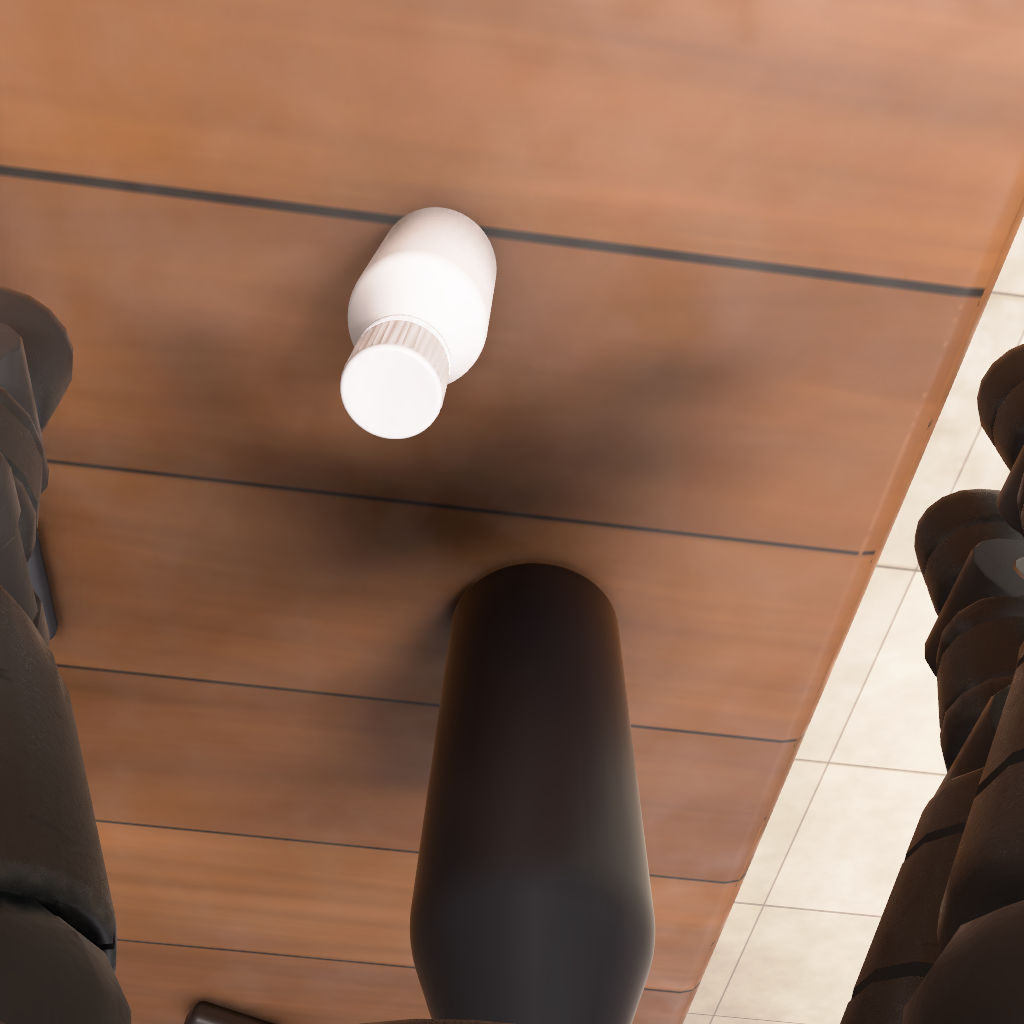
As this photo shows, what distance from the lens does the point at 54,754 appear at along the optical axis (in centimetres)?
6.9

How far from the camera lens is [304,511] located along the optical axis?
1.019ft

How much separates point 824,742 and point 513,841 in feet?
4.95

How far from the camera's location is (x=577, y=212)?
252mm

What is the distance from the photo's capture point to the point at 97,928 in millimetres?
62

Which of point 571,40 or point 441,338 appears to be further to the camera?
point 571,40

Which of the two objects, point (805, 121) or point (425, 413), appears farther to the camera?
point (805, 121)

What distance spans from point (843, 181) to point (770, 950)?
6.736ft

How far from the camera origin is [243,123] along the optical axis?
242mm

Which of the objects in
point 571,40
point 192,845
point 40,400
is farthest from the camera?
point 192,845

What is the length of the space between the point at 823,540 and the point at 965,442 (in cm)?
108.0

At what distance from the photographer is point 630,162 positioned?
0.802 ft

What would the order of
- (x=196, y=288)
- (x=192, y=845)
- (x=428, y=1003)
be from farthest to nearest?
(x=192, y=845) → (x=196, y=288) → (x=428, y=1003)

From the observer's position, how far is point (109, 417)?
0.960 feet

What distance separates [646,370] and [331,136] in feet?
0.39

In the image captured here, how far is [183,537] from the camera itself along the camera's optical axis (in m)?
0.32

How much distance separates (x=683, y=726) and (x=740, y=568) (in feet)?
0.28

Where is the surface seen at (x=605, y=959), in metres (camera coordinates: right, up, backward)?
(0.022, -0.106, -0.199)

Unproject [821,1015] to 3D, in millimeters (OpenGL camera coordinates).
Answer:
(755, -1228, -2046)

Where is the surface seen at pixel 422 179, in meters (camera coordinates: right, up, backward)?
(-0.027, 0.098, -0.249)

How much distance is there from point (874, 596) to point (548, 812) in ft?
4.29

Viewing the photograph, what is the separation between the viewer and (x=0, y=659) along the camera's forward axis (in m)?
0.07

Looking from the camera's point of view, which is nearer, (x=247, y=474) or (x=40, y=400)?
(x=40, y=400)
